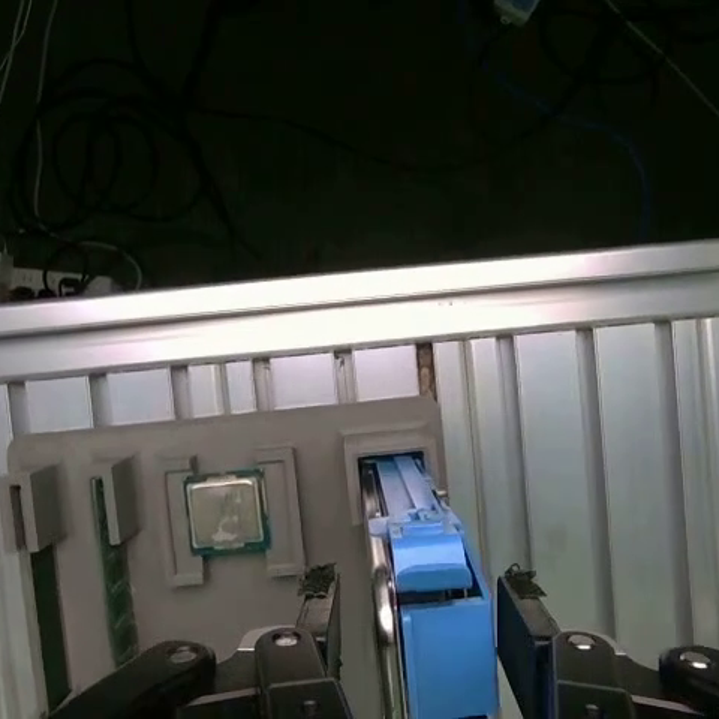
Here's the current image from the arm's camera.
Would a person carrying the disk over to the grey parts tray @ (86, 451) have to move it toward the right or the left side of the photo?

left

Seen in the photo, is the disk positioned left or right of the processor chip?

right

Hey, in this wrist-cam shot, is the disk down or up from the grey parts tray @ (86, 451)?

down

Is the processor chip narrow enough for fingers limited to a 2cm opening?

No.

